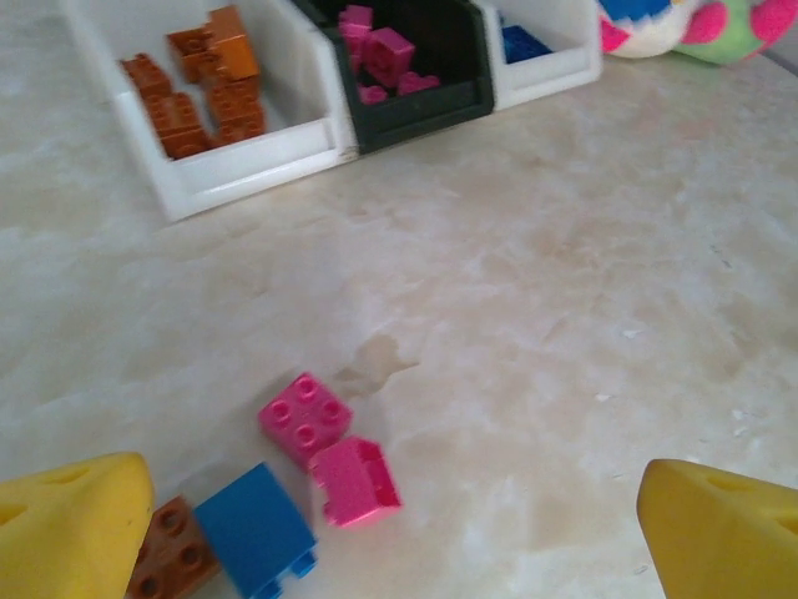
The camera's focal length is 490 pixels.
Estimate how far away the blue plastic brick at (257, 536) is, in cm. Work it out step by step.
Real size ≈ 3.9 cm
Edges: (225, 487), (283, 574)
Size in the image = √((283 - 225)² + (574 - 487)²) = 105 px
Depth = focal length · real size / size in the image = 490 · 3.9 / 105 = 18.2 cm
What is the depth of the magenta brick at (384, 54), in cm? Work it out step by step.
Real size ≈ 3.9 cm
Edges: (365, 41), (406, 70)
Size in the image = √((406 - 365)² + (70 - 41)²) = 50 px
Depth = focal length · real size / size in the image = 490 · 3.9 / 50 = 38.2 cm
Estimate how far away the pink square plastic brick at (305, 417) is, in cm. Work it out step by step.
Real size ≈ 3.2 cm
Edges: (279, 444), (330, 393)
Size in the image = √((330 - 279)² + (444 - 393)²) = 72 px
Depth = focal length · real size / size in the image = 490 · 3.2 / 72 = 21.8 cm
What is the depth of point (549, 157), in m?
0.384
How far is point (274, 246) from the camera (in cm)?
29.7
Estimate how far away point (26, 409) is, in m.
0.224
